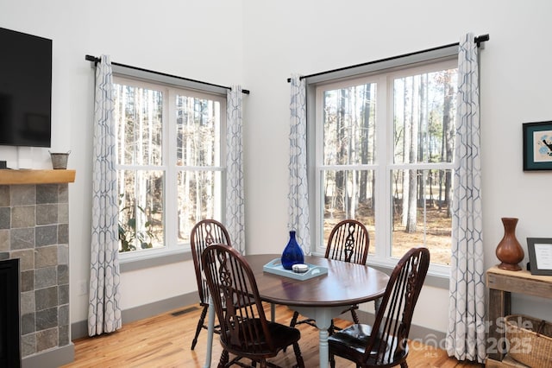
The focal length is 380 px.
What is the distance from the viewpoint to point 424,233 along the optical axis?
3316 millimetres

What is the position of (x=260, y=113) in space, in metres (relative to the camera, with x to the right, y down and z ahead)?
(-0.19, -0.82, 4.43)

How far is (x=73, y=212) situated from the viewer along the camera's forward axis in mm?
3223

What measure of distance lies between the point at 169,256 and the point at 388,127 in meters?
2.53

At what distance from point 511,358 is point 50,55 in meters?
3.86

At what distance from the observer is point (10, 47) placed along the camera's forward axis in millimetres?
2623

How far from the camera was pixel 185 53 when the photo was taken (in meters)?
4.04

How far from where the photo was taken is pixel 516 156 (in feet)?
8.95

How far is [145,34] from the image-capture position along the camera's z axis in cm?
370

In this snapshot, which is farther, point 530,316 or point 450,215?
point 450,215

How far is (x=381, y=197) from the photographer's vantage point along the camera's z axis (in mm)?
3543

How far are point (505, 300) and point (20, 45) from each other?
387 cm

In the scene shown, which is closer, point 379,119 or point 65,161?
point 65,161

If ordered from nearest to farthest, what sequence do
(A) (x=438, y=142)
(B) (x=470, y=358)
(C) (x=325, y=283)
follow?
(C) (x=325, y=283), (B) (x=470, y=358), (A) (x=438, y=142)

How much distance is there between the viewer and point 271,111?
431cm

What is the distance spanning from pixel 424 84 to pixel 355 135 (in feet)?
2.55

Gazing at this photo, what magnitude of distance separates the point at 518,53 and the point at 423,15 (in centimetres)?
83

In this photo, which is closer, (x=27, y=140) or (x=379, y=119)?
(x=27, y=140)

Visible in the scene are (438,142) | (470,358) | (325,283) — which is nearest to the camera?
(325,283)

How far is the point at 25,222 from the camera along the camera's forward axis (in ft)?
8.70

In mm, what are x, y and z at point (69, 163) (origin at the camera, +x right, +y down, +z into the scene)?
(-1722, -169, 3164)

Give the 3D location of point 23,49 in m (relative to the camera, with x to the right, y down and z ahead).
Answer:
(-1.78, -0.95, 2.68)

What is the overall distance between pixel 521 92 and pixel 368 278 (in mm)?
1722
